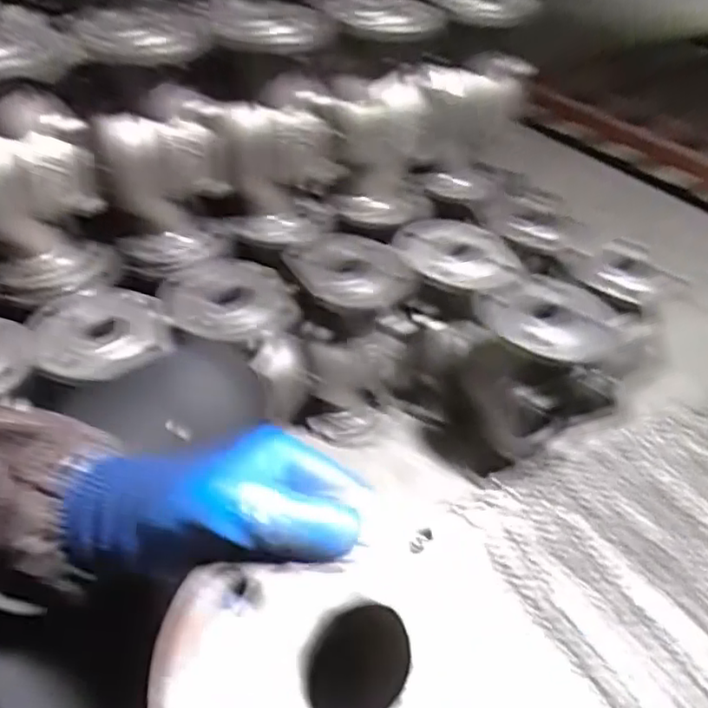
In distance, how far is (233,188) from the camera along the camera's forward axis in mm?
821

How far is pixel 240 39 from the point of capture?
2.145ft

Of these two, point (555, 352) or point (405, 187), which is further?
point (405, 187)

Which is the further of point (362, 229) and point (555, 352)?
point (362, 229)

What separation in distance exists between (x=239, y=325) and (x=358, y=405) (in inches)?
12.22

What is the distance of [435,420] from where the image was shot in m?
1.028

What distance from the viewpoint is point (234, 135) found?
750mm

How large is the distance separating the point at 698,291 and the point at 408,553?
120.2cm

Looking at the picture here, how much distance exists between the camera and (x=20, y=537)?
1.000ft

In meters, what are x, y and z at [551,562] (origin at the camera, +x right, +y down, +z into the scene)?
(0.192, 0.203, 0.622)

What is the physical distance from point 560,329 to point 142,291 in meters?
0.507

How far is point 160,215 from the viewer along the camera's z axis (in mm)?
828

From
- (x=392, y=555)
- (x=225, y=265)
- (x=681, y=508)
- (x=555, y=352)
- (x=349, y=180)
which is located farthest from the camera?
(x=349, y=180)

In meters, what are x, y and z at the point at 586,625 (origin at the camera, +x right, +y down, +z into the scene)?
(0.209, 0.244, 0.575)

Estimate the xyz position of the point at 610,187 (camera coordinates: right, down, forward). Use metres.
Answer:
(0.481, -0.312, 1.199)

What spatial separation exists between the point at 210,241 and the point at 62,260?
0.597 feet

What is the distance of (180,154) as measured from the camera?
0.741m

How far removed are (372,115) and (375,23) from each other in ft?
0.385

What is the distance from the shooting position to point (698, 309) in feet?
4.039

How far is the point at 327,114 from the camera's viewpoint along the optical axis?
766 millimetres

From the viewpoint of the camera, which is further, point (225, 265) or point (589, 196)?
point (589, 196)

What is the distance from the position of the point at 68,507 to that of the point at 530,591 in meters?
0.442

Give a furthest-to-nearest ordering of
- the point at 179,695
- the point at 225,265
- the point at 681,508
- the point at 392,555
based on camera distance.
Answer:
the point at 225,265 → the point at 681,508 → the point at 392,555 → the point at 179,695
